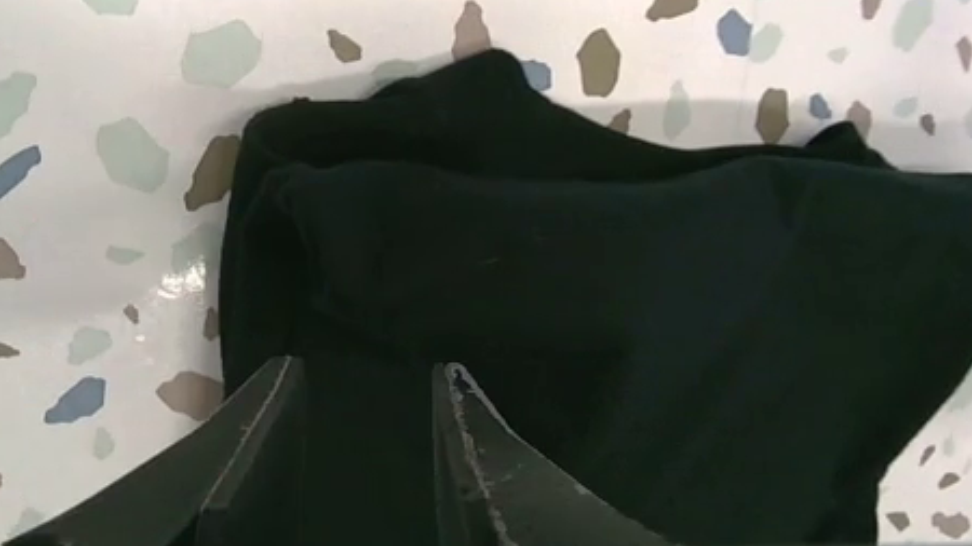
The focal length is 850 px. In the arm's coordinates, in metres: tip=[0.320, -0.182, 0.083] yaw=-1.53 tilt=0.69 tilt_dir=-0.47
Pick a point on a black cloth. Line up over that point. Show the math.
Black cloth: at (718, 329)
Spot straight below the gripper: (293, 292)
Offset right in the image ≈ 0.120 m
Offset up in the image ≈ -0.023 m
Image right, in the arm's axes = (cos(yaw), sin(yaw)) = (cos(-1.53), sin(-1.53)) = (0.041, -0.999)
Image up, in the arm's axes = (-sin(yaw), cos(yaw)) = (0.999, 0.041)
Move = offset right × image right + offset up × image up = 0.120 × (0.041, -0.999) + (-0.023) × (0.999, 0.041) = (-0.018, -0.121) m
Target = tip + move = (0.320, -0.182) + (-0.018, -0.121) = (0.302, -0.303) m
Distance to move = √((-0.018)² + (-0.121)²) = 0.122 m
Lined up before moving (within 0.02 m)? 0.122 ≥ 0.02, so no
